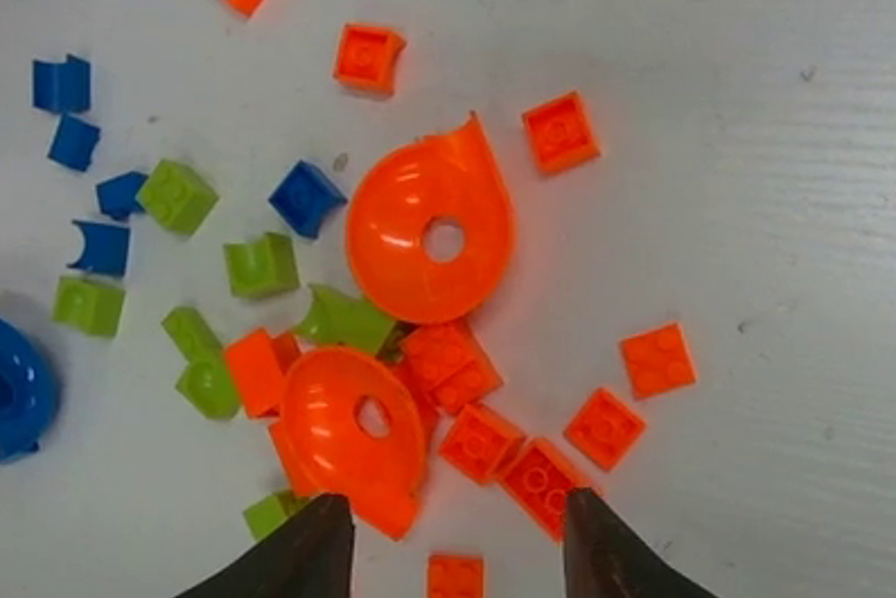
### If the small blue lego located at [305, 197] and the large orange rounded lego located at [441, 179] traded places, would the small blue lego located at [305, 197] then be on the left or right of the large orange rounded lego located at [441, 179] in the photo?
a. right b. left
a

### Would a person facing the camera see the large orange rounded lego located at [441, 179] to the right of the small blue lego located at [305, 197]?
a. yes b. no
b

